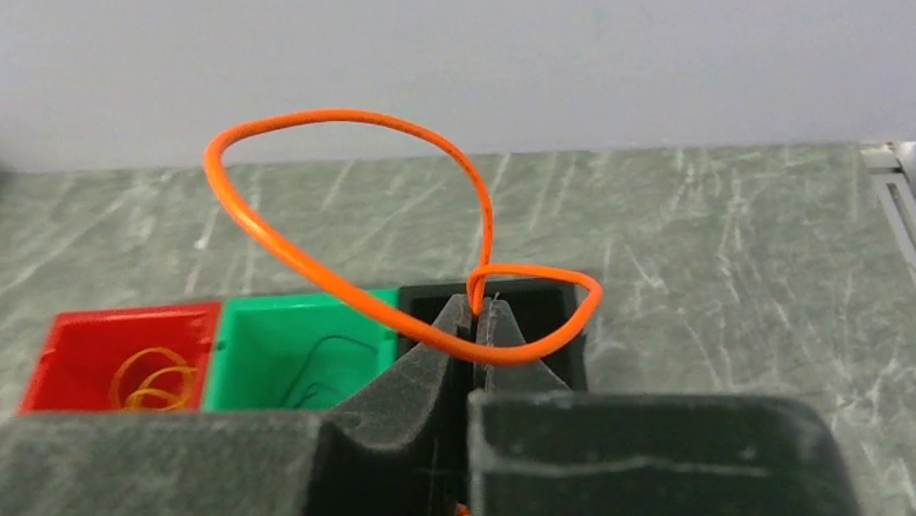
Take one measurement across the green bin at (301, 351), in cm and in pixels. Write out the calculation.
Physical span ≈ 12.0 cm
Opposite edges: (213, 353), (395, 349)
Apparent span = √((395 − 213)² + (353 − 349)²) = 182 px
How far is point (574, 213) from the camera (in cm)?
52.8
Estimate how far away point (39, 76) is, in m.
0.499
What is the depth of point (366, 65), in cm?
48.7
